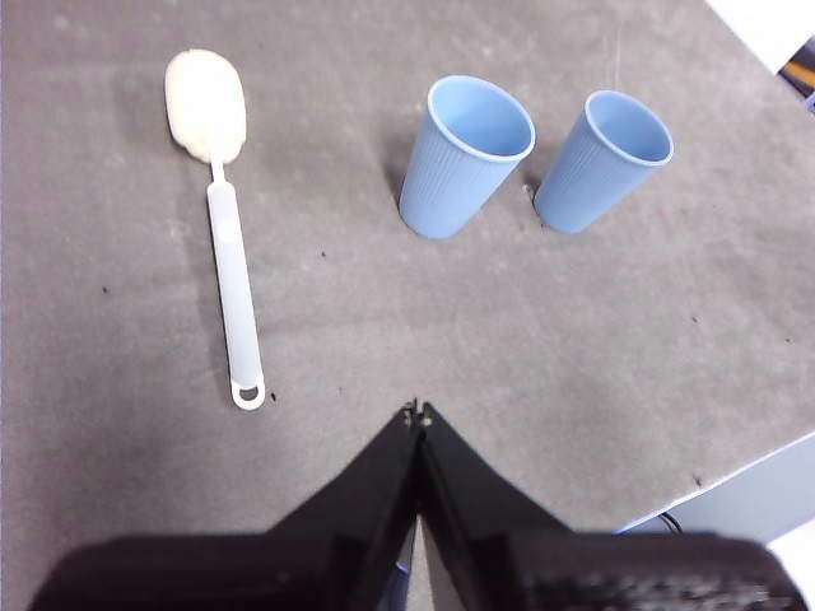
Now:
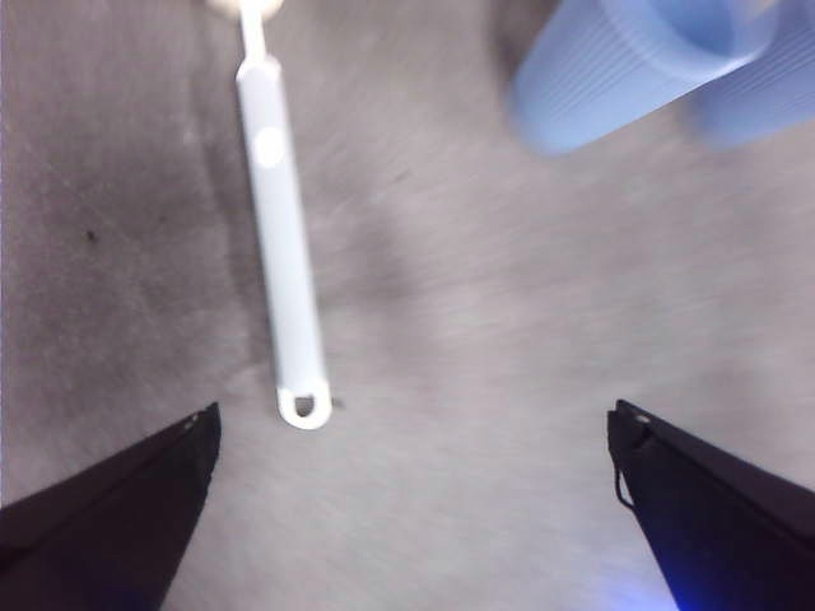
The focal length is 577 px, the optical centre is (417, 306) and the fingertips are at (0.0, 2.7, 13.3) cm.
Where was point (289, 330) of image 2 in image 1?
[239, 345]
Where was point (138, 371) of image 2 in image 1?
[131, 370]
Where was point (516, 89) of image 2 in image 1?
[402, 199]
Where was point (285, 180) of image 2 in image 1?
[239, 250]
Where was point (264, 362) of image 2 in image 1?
[220, 367]
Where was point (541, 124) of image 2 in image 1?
[420, 217]
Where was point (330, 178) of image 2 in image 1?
[271, 256]
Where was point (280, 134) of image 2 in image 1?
[236, 224]
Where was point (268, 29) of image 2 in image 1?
[228, 168]
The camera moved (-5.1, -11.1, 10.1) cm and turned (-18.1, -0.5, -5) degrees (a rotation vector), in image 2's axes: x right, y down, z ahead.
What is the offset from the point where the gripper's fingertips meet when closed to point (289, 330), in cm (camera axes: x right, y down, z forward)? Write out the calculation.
In image 1: (239, 345)
Lens distortion: small
Corrected for the turn = (239, 345) rotated by (18.1, 0.5, 5) degrees = (244, 144)
Parallax in y = 144 - 330 = -186 px
Pixels from centre = 144 - 306 = -162 px
Depth = (focal length × move down - pixels from centre × move ahead) / parallax = (577 × (-11.1) - (-162) × 10.1) / (-186) = (-6404.7 - (-1636.2)) / (-186) = -4768.5 / (-186) = 25.6 cm
Right of the camera = (x - centre x) × depth / focal length = (289 - 417) × 25.6 / 577 = -5.7 cm
Down from the camera = (y - centre y) × depth / focal length = (330 - 306) × 25.6 / 577 = 1.1 cm
From the fingertips = (right, down, depth) - fingertips = (-5.7, 1.1, 25.6) - (0.0, 2.7, 13.3) = (-5.7, -1.6, 12.3) cm
Would the fingertips close on that exact spot? no
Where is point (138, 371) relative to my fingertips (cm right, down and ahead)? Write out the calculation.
In image 1: (131, 370)
Lens distortion: small
Corrected for the turn = (131, 370) rotated by (18.1, 0.5, 5) degrees = (135, 160)
Parallax in y = 160 - 371 = -211 px
Pixels from centre = 160 - 306 = -146 px
Depth = (focal length × move down - pixels from centre × move ahead) / parallax = (577 × (-11.1) - (-146) × 10.1) / (-211) = (-6404.7 - (-1474.6)) / (-211) = -4930.1 / (-211) = 23.4 cm
Right of the camera = (x - centre x) × depth / focal length = (138 - 417) × 23.4 / 577 = -11.3 cm
Down from the camera = (y - centre y) × depth / focal length = (371 - 306) × 23.4 / 577 = 2.6 cm
From the fingertips = (right, down, depth) - fingertips = (-11.3, 2.6, 23.4) - (0.0, 2.7, 13.3) = (-11.3, -0.1, 10.1) cm
Would the fingertips close on that exact spot? no
